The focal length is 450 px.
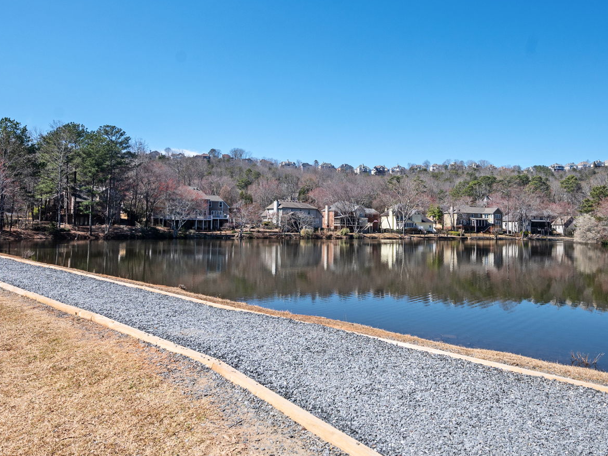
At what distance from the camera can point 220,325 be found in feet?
29.9

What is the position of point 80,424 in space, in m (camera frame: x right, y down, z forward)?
(-2.22, 1.94, 4.76)

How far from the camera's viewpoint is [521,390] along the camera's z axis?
19.7ft

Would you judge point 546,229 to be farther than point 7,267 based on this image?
Yes

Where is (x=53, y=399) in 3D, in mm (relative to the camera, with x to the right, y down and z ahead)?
(-2789, 1897, 5327)

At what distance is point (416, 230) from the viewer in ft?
229

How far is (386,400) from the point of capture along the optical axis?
5627mm

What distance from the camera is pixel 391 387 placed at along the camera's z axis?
19.8 ft

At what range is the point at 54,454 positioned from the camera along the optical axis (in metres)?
4.17

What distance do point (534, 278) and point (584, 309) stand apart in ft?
29.8

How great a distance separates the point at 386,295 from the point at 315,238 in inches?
1548

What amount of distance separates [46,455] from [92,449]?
0.36m

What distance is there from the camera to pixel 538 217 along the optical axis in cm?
7059

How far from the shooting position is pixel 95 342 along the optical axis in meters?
7.48

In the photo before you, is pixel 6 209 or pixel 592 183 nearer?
pixel 6 209

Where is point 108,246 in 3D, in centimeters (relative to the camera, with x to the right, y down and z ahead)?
(-1738, 150, 4142)

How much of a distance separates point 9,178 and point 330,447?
4911cm

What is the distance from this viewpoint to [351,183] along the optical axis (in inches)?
3014

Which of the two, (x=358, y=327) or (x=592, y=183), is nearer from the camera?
(x=358, y=327)

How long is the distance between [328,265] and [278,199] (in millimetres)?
42286

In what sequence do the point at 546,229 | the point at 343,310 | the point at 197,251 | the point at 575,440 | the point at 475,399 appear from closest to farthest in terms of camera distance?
the point at 575,440
the point at 475,399
the point at 343,310
the point at 197,251
the point at 546,229

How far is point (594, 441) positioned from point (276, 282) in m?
19.0

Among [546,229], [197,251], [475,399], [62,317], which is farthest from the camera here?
[546,229]
